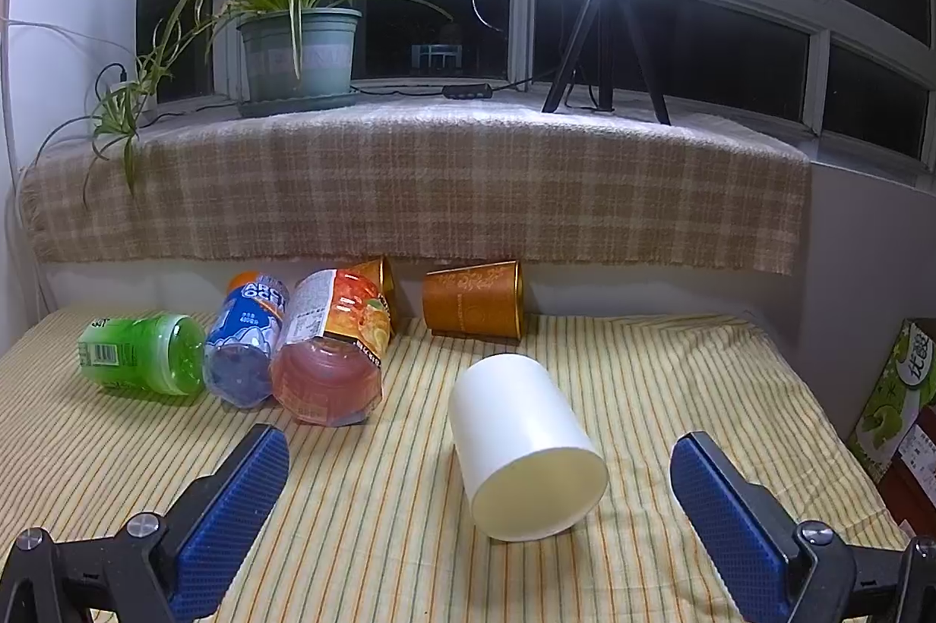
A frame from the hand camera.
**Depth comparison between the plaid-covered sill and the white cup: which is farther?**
plaid-covered sill

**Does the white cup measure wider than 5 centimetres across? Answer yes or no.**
yes

